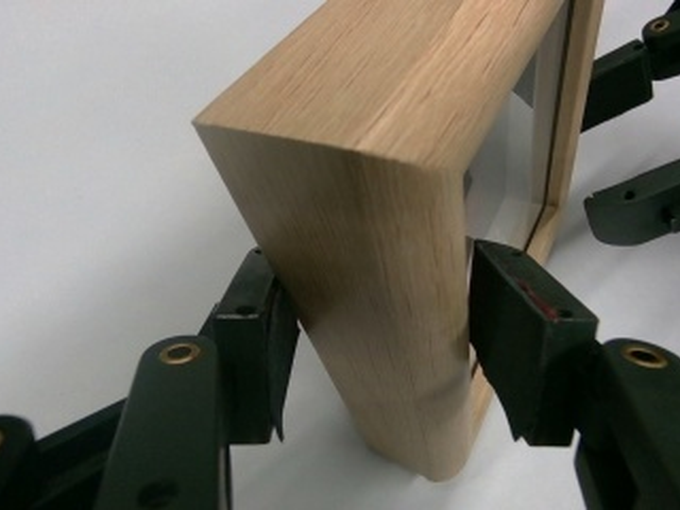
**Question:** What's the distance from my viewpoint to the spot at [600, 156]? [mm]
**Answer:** ~230 mm

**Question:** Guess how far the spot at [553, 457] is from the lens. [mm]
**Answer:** ~153 mm

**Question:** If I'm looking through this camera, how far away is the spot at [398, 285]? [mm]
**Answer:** ~66 mm

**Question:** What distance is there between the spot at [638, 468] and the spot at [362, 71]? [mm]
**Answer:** ~58 mm

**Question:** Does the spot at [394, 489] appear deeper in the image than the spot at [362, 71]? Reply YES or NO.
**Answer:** YES

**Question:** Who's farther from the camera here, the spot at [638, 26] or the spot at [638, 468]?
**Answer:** the spot at [638, 26]

